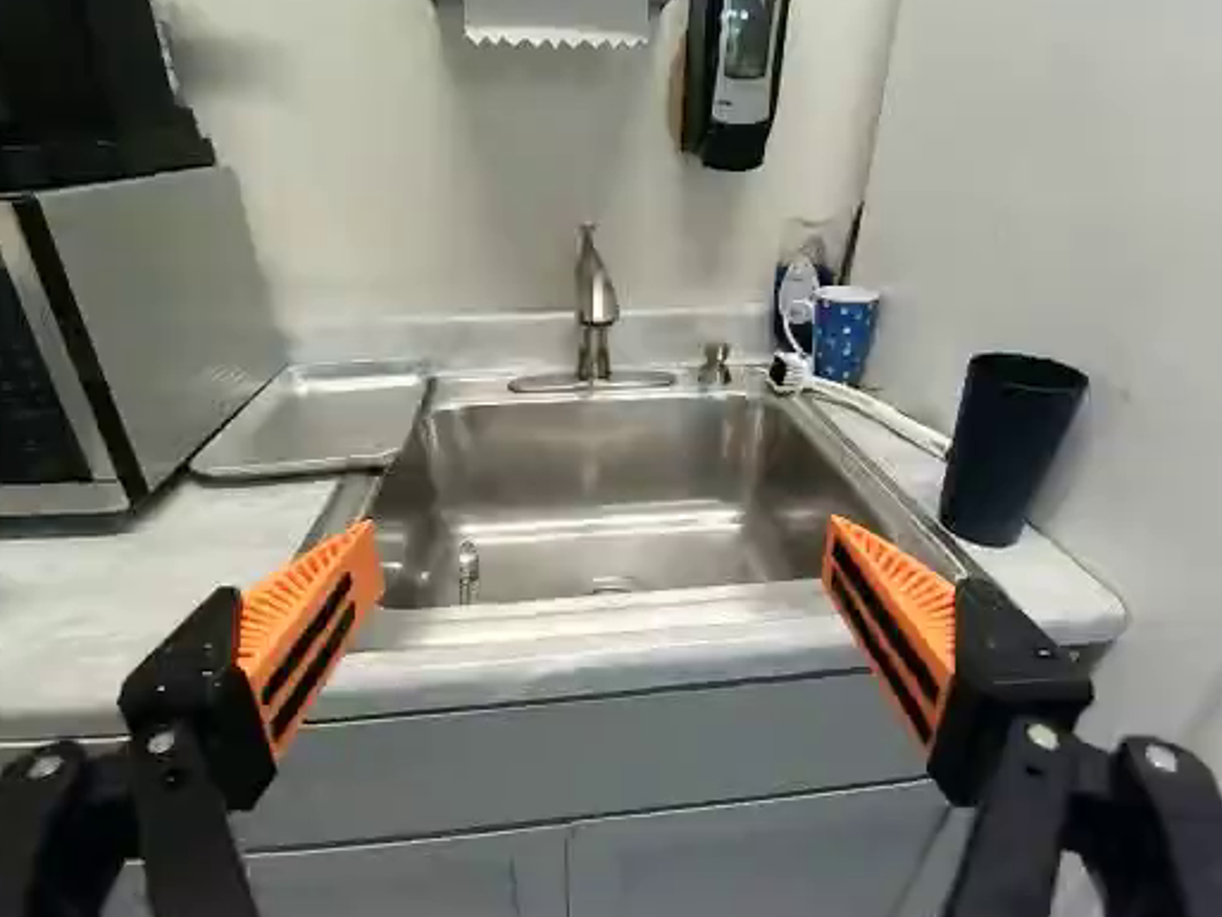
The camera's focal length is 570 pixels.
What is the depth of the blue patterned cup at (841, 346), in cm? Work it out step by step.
Physical span ≈ 13.9 cm
Edges: (838, 381), (848, 286)
Span in the image = √((848 - 838)² + (381 - 286)²) = 96 px
Distance = focal length × physical span / span in the image = 570 × 13.9 / 96 = 82.5 cm
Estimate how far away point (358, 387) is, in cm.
89.6
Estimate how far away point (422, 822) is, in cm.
49.3
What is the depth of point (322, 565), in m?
0.151
